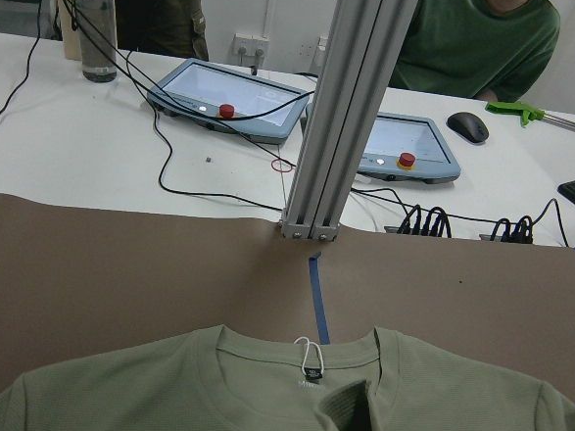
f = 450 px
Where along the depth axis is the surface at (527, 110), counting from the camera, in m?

Approx. 1.242 metres

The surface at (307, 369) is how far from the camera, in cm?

Approx. 42.2 centimetres

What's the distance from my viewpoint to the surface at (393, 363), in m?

Approx. 0.445 metres

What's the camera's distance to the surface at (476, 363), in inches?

Approx. 18.3 inches

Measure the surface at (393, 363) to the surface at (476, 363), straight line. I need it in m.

Approx. 0.092 metres

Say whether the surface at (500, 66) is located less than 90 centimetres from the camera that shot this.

Nope

